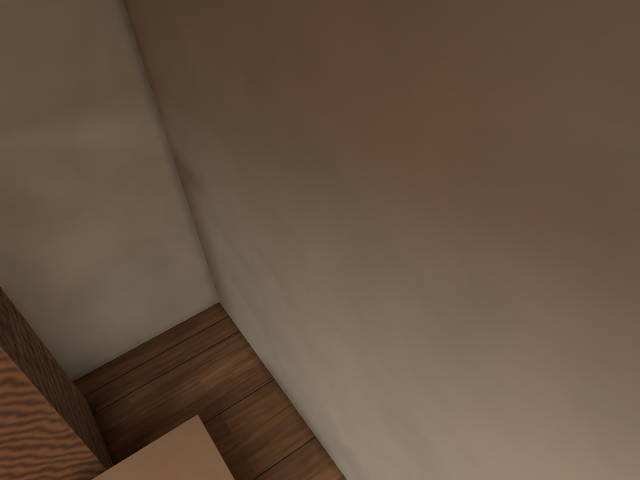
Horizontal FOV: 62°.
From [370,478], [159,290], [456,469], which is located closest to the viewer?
[456,469]

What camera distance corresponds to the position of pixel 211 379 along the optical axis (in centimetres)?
265.4

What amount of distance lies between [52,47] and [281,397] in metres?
1.740

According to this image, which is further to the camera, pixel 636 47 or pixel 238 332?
pixel 238 332

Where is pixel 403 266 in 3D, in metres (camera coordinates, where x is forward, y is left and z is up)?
(0.999, -0.155, -0.049)

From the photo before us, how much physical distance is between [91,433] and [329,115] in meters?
1.919

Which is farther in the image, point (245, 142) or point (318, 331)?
point (318, 331)

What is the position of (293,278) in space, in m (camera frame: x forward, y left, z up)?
(1.616, 0.080, -0.116)

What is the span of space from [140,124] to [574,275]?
1856mm

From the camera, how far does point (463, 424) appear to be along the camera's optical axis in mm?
1087

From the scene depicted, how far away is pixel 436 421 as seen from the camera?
1.195 m

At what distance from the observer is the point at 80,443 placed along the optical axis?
199.6cm

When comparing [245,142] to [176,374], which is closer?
[245,142]

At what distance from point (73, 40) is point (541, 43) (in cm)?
171.3

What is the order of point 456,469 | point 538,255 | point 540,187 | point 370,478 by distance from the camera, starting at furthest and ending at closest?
point 370,478 > point 456,469 > point 538,255 > point 540,187

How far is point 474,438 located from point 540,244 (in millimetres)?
562

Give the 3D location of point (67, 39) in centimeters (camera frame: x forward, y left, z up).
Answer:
(179.5, 84.3, 66.9)

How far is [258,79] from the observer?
3.841 ft

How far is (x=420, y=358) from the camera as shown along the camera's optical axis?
111.7 cm

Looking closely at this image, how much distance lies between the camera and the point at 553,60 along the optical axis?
538 mm

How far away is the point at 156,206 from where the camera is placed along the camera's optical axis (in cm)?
238.6

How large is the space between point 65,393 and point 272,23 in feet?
5.914

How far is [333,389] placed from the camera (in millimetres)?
1803
